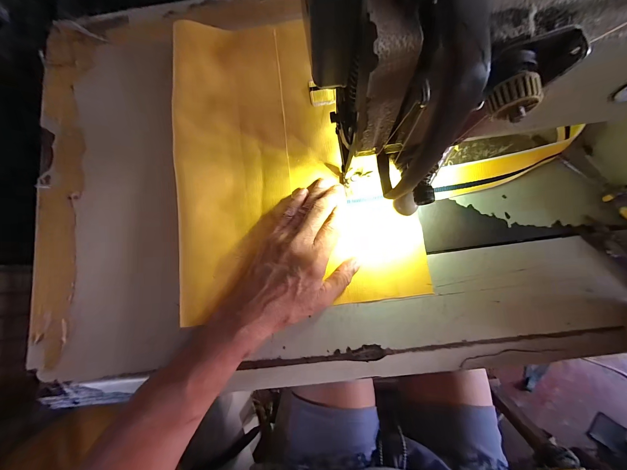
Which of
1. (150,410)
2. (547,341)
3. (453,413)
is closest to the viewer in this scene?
(150,410)

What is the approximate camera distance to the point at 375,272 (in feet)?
0.926

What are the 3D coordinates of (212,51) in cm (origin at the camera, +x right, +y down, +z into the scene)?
(-12.5, -22.7, 32.5)

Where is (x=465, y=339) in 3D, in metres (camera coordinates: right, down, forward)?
(0.151, 0.104, 0.262)

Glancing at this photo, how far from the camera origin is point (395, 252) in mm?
285

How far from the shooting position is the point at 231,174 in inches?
12.00

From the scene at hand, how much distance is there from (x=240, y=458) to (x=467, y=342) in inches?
27.41

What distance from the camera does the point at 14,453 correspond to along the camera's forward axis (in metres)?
0.620

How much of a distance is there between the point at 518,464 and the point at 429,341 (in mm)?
711

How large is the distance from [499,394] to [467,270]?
777 millimetres

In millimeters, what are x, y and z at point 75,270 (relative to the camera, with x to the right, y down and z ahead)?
(-278, 42, 307)

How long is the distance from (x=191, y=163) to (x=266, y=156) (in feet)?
0.279

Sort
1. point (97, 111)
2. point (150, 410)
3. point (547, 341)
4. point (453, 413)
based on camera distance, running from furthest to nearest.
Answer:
point (453, 413) → point (97, 111) → point (547, 341) → point (150, 410)

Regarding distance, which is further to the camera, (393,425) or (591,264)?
(393,425)

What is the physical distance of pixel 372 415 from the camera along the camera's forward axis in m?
0.412

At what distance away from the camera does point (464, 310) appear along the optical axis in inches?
10.49

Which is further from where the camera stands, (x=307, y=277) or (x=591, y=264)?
(x=591, y=264)

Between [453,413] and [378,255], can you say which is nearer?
[378,255]

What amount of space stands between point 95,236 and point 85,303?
0.079m

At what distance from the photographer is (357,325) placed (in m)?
0.273

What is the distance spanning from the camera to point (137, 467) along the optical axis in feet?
0.732

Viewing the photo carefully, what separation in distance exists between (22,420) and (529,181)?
1102 mm

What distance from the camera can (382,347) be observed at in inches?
10.57
